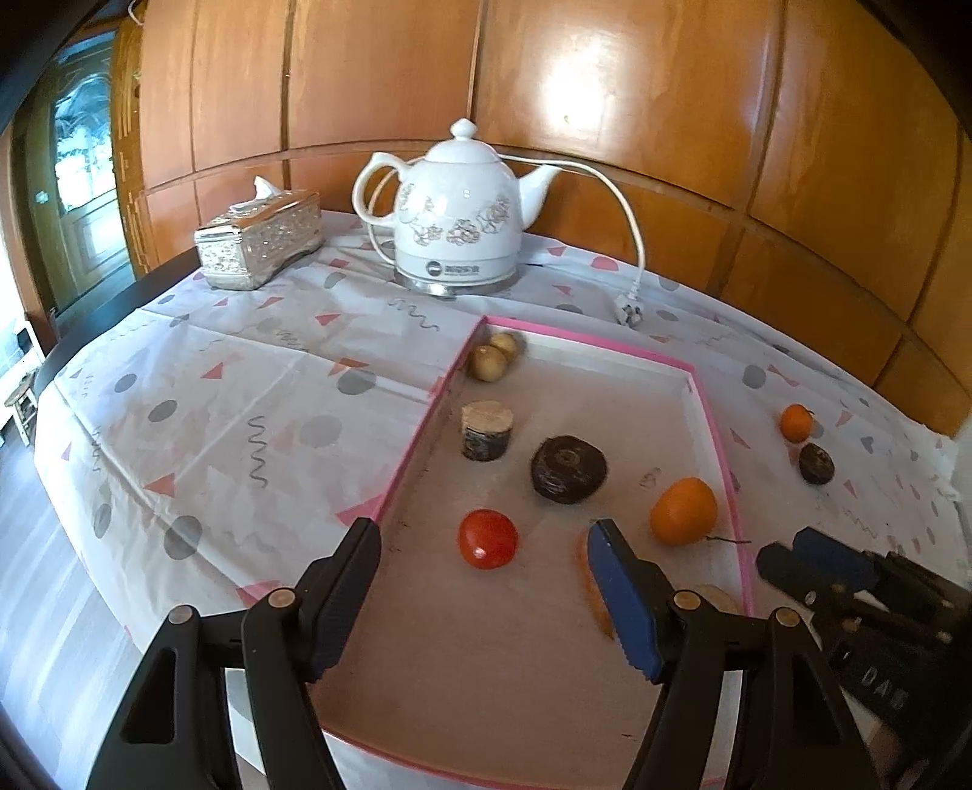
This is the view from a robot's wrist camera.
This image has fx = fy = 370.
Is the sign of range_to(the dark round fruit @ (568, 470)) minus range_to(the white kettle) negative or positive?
negative
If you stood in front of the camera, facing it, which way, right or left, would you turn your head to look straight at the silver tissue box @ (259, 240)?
right
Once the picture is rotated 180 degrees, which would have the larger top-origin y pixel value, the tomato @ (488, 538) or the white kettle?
the white kettle
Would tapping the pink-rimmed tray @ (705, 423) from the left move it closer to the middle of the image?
no
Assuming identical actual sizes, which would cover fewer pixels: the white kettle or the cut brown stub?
the white kettle
